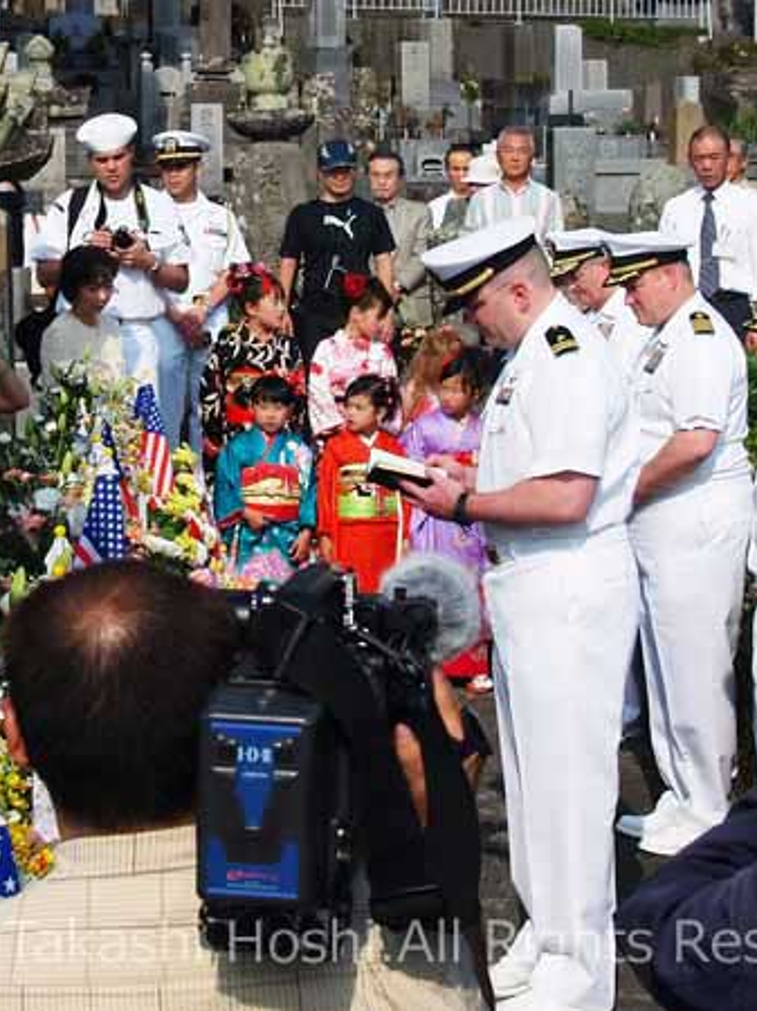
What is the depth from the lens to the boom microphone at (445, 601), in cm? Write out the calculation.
Edge pixels: (404, 554), (474, 645)
Real span across the view ≈ 17.3 cm
Span in pixels = sqrt((474 - 404)^2 + (645 - 554)^2) = 115 px
Focal length ≈ 2620 px
Depth = focal length * real span / span in pixels = 2620 * 17.3 / 115 = 394.1 cm
